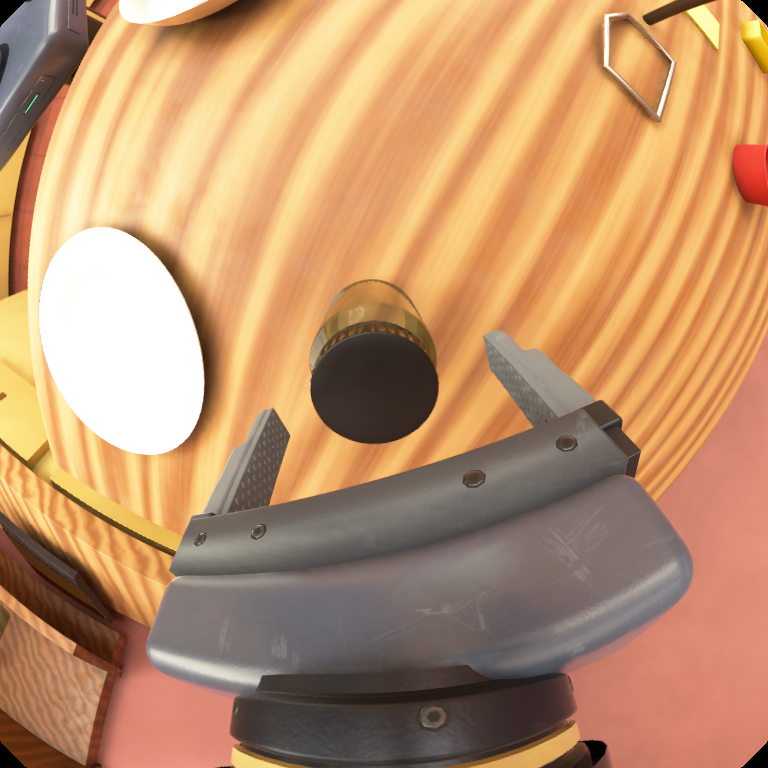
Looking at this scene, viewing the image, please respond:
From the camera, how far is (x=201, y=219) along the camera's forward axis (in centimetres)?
20.8

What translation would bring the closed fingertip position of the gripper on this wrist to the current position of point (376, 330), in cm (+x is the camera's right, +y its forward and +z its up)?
(-0.1, -1.4, 2.6)

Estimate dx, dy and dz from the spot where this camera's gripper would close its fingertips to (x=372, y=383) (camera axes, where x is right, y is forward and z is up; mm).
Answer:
(-3, -3, 3)

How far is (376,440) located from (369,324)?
62mm

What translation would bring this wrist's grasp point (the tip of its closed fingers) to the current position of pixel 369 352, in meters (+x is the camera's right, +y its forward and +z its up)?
(-0.005, -0.011, 0.017)

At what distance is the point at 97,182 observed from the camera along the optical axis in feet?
0.558

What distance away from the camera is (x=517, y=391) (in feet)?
0.382

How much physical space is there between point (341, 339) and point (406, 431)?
2.39 inches

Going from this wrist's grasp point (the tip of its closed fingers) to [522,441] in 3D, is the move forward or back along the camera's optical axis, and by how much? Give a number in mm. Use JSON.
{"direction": "back", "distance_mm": 94}

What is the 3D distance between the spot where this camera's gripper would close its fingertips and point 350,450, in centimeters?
18.4

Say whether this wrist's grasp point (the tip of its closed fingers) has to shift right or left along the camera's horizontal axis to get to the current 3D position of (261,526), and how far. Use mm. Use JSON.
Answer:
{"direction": "left", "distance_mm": 27}

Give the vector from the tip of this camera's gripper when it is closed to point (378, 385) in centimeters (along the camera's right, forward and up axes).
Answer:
(-0.1, -0.3, 0.2)

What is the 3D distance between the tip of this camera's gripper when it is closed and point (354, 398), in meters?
0.013

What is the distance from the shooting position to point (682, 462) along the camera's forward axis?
400mm

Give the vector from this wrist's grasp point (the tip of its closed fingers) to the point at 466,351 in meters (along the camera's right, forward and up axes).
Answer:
(0.076, 0.122, 0.032)

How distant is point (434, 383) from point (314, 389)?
5.9 cm

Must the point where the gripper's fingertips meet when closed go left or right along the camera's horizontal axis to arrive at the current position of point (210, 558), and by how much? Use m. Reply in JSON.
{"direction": "left", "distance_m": 0.040}

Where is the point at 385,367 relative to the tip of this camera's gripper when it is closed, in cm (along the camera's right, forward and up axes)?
(0.3, -0.7, 1.0)

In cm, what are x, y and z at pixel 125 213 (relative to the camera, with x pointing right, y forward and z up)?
(-23.9, 19.3, 15.8)

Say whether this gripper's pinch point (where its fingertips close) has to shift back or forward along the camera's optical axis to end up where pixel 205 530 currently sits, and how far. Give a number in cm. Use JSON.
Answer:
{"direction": "back", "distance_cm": 8.6}
